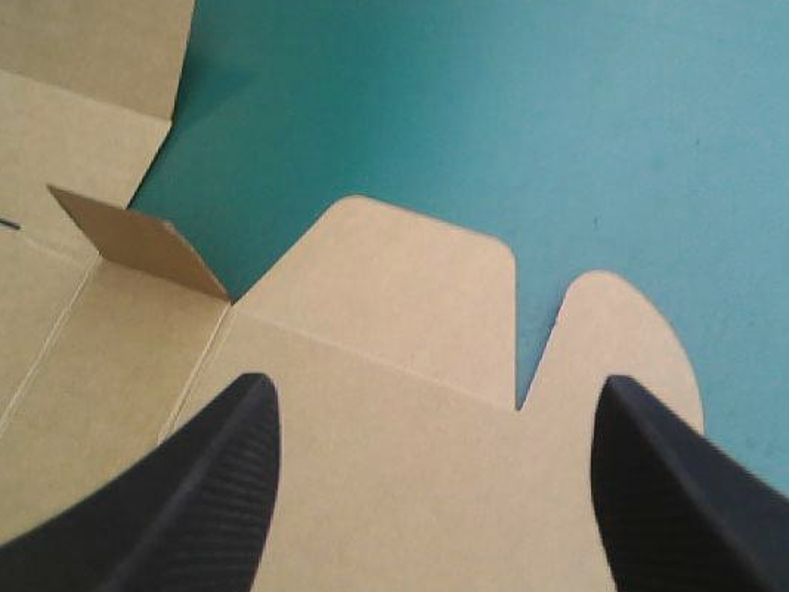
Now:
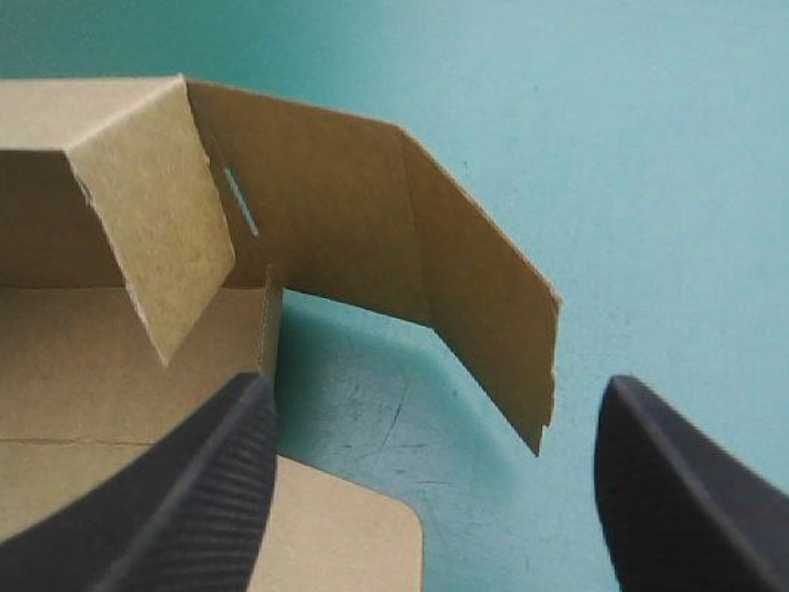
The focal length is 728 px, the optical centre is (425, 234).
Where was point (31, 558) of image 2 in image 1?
on the gripper
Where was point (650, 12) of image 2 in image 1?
out of view
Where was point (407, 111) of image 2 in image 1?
[538, 149]
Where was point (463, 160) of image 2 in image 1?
[595, 217]
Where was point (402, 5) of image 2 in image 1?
[552, 20]
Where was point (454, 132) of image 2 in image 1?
[589, 182]
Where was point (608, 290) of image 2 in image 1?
[749, 409]
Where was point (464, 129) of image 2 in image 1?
[602, 180]
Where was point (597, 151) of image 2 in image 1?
[761, 231]
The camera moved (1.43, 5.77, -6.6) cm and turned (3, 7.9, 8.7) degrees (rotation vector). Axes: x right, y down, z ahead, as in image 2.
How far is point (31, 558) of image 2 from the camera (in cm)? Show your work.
Match in image 1: it moves with the camera, so can't triangulate
Depth ~ 7.0 cm
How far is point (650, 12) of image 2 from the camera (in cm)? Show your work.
Match in image 1: out of view, so can't triangulate
Depth ~ 59.9 cm
